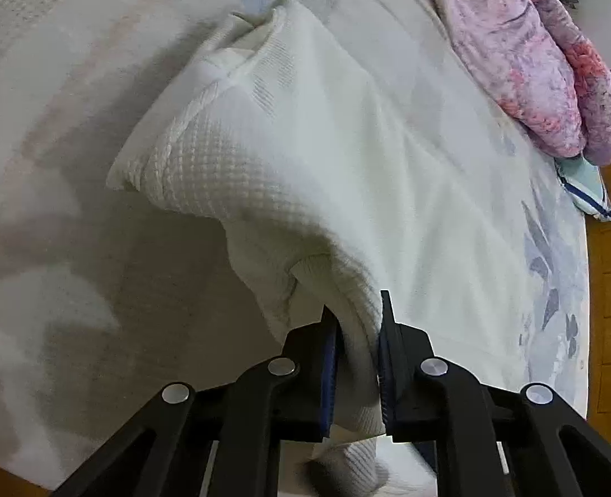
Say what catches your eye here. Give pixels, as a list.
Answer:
- bed (49, 75)
- white knit (312, 144)

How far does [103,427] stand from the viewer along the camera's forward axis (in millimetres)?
165

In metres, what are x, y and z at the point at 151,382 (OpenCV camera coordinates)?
(-0.099, 0.085, 0.191)

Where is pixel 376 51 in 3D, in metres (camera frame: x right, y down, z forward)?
(0.079, -0.237, 0.359)

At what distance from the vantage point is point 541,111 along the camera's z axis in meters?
0.599

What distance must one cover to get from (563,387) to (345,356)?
0.936 meters

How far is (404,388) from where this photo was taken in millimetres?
70

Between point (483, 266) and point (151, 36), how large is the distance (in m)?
0.416

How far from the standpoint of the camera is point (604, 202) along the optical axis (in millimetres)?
916

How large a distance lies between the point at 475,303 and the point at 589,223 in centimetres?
113.8

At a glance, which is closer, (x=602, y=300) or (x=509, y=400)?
(x=509, y=400)

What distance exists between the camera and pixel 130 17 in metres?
0.195

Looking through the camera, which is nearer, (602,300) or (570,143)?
(570,143)

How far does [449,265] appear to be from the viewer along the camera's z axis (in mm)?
335

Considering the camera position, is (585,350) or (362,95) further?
(585,350)

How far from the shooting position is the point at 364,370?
3.73 inches

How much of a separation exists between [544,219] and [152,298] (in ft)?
2.765

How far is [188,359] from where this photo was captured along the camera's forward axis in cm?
20.8
